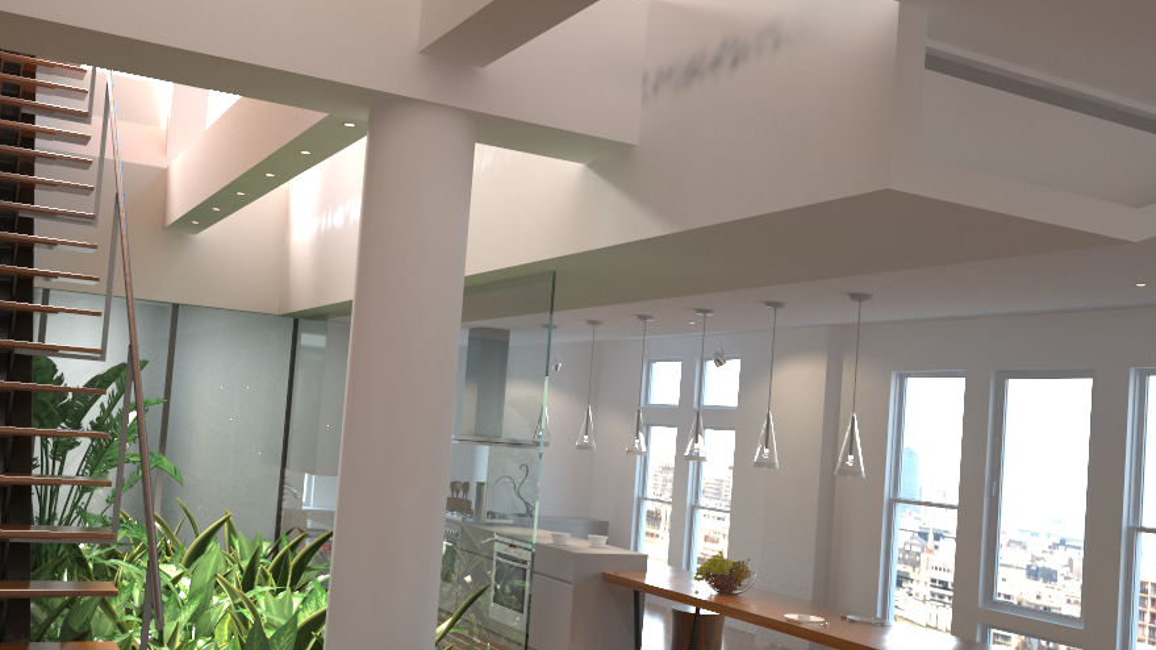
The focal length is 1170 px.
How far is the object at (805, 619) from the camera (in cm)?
655.6
